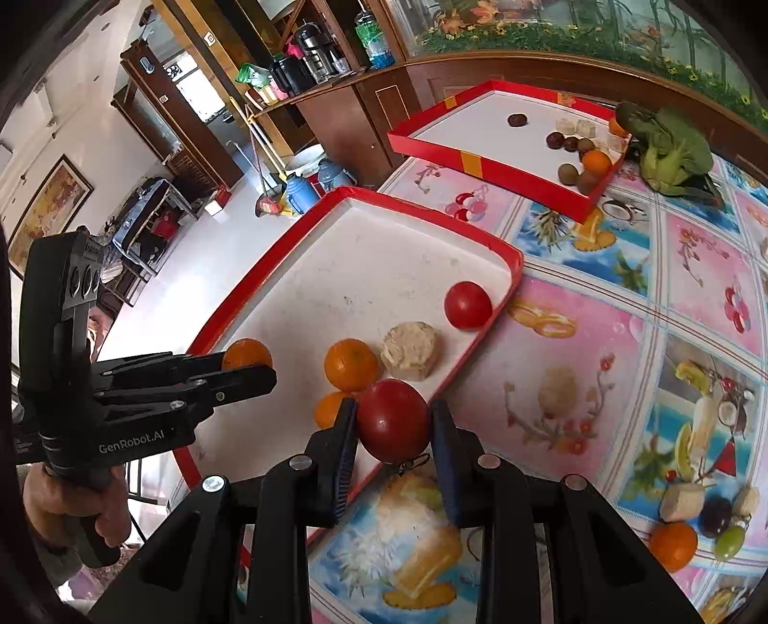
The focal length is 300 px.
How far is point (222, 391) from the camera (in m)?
0.13
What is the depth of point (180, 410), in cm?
9.6
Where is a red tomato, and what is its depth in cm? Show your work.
Location: (392, 420)
Endpoints: (357, 422), (431, 422)
Size in the image = 431 − 357 = 74 px
True size ≈ 2.7 cm
Depth = focal length × true size ÷ size in the image = 300 × 2.7 ÷ 74 = 10.9 cm
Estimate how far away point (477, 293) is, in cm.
18.4
